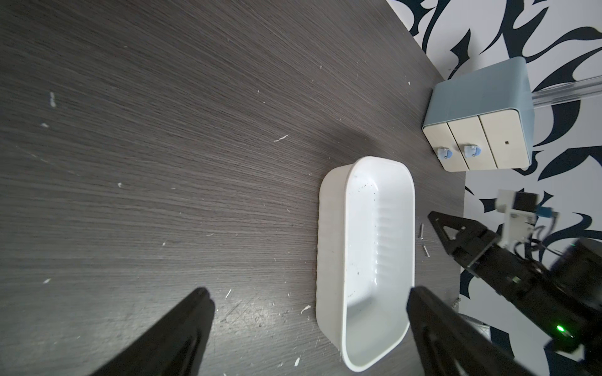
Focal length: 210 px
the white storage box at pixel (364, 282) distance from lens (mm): 338
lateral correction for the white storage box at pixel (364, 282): right
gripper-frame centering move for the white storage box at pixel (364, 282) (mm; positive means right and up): [99, -199]
